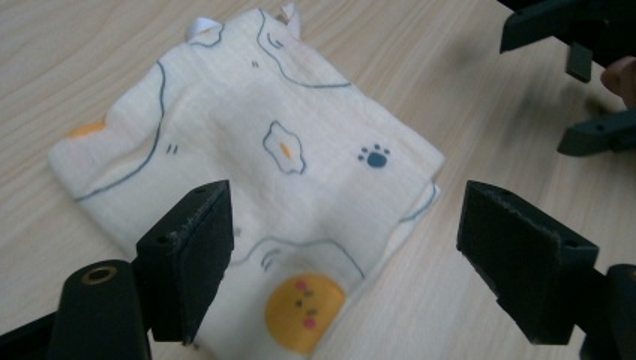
Which of point x=75, y=60 or point x=15, y=293 is the shorter distance from the camera? Answer in a sentence. -> Of point x=75, y=60 and point x=15, y=293, nearest the camera position is point x=15, y=293.
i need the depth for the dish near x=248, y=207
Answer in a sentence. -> I don't see any dish in this image.
Which is the far one, point x=449, y=102 or the folded cloth near x=255, y=164? Answer in a sentence. -> Between point x=449, y=102 and the folded cloth near x=255, y=164, the one lying at greater depth is point x=449, y=102.
I want to know how far point x=584, y=303 is from the camera. Answer in a sentence. -> In camera coordinates, point x=584, y=303 has a depth of 66 mm.
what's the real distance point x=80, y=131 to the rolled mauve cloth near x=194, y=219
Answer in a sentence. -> I can't answer that: there isn't a rolled mauve cloth in the photo.
